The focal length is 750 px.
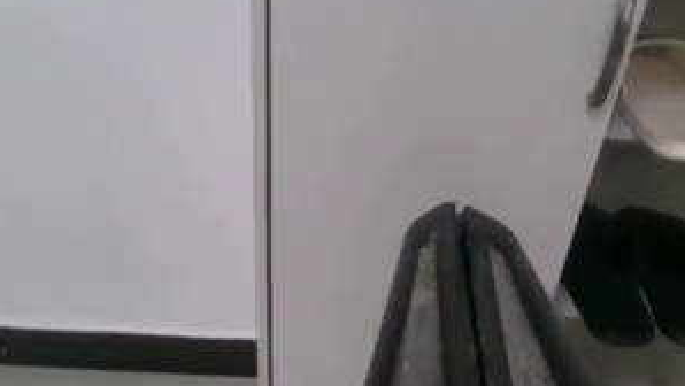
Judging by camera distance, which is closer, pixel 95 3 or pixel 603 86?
pixel 603 86

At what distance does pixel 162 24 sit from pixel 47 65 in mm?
142

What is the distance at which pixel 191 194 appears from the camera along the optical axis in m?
0.957

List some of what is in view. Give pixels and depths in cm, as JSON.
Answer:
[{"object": "closed door", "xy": [424, 95], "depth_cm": 54.0}]

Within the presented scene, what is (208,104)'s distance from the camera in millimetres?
886

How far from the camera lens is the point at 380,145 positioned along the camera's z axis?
0.562 meters

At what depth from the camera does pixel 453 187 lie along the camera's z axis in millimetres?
584

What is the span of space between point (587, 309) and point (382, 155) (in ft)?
1.083

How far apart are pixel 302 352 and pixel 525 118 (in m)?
0.298

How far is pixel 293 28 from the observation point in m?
0.509

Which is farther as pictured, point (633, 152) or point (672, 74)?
point (633, 152)

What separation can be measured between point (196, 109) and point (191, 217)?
15.6cm

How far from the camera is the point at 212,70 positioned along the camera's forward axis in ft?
2.830

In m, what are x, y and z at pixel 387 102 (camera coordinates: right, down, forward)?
(0.032, -0.064, 0.542)

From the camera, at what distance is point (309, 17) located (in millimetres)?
505

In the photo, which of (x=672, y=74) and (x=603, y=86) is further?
(x=672, y=74)

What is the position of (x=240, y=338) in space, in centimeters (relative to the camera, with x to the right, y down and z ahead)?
(-14.9, 21.4, 109.1)

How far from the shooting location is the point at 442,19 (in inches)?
20.02
